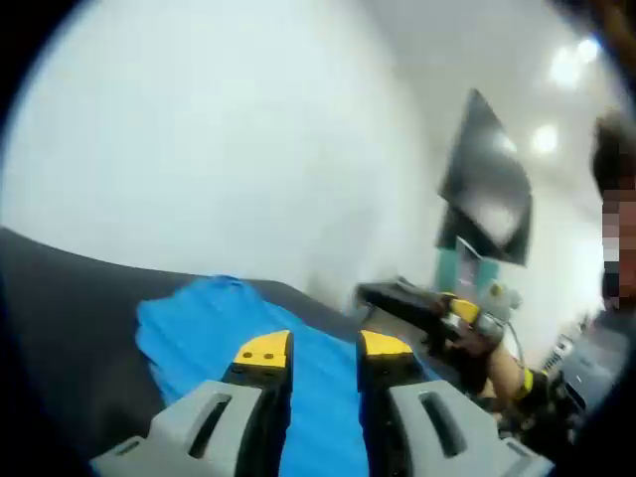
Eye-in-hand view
[request] Distance of the dark screen at [487, 204] relative to the point at [283, 228] in centimetres? Roughly is fine.
[reply] about 72 cm
[request] Distance of the blue cloth at [214, 318] relative to the point at [476, 341] in centimetres? Roughly is fine.
[reply] about 45 cm
[request] Distance of the point at [269, 340] relative to the white wall at [199, 149] in centimetres? Roughly is fine.
[reply] about 55 cm
[request] Distance of the point at [282, 197] relative to the point at [170, 166] in centimetres? Roughly is fine.
[reply] about 40 cm
[request] Distance of the point at [398, 239] relative to the point at [341, 230] in centimetres? Roughly is fine.
[reply] about 79 cm
[request] The white wall at [199, 149] is how far from the camera in centimetres? Roughly is fine.
[reply] about 45 cm
[request] How far away does the dark screen at [487, 204] sit from the point where this was shot in centimetres? Roughly is fine.
[reply] about 52 cm
